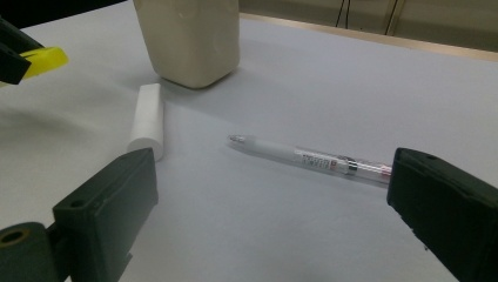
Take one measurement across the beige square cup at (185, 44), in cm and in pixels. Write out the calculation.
True size ≈ 9.4 cm
Edge pixels: (146, 44), (239, 44)
Size in pixels = 239 - 146 = 93 px
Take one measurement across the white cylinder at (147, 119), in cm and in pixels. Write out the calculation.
True size ≈ 2.2 cm
Edge pixels: (134, 117), (163, 123)
Size in pixels = √((163 - 134)² + (123 - 117)²) = 30 px
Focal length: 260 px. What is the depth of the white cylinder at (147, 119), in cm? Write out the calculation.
Depth = focal length · true size / size in pixels = 260 · 2.2 / 30 = 19.1 cm
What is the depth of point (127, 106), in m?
0.249
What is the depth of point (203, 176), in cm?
17.8
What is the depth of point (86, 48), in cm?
36.6
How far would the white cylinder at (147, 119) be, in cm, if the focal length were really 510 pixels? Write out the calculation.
Depth = focal length · true size / size in pixels = 510 · 2.2 / 30 = 37.4 cm
